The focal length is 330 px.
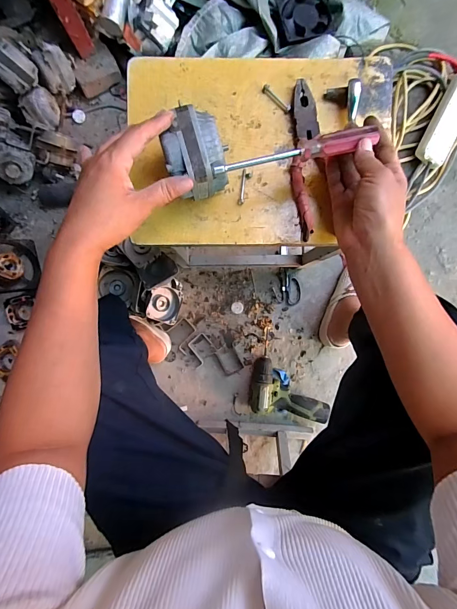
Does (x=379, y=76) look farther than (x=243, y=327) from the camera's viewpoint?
No

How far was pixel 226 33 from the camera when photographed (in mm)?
780

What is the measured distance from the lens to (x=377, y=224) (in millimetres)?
311

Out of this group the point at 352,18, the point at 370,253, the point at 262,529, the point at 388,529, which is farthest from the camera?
the point at 352,18

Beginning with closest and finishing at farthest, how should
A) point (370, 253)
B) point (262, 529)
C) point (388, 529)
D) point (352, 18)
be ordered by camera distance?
point (262, 529)
point (370, 253)
point (388, 529)
point (352, 18)

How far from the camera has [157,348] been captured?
777 millimetres

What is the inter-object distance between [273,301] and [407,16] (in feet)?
2.888

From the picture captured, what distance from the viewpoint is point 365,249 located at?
322mm

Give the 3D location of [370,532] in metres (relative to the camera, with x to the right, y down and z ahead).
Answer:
(0.172, 0.277, 0.403)

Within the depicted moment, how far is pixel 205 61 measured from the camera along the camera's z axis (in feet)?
1.374

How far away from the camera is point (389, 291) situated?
1.045 feet

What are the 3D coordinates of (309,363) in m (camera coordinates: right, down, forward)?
(0.211, 0.153, 0.862)

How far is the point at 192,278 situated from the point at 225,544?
64.8cm

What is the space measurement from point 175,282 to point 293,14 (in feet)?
2.241

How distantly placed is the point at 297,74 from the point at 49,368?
448 mm

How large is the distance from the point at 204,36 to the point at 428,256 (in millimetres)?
779

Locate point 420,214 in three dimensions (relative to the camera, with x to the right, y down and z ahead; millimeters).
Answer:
(513, -241, 886)

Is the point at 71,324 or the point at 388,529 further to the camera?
the point at 388,529

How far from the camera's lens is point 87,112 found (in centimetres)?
84.2

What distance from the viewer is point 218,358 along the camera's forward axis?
84.6 cm

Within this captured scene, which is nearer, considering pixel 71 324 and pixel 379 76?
pixel 71 324

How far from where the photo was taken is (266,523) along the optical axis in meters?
0.301

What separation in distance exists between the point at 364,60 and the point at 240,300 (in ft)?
1.775
